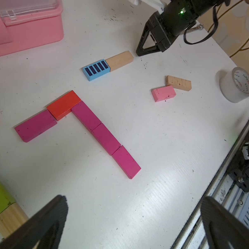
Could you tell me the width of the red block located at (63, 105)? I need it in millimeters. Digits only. 35
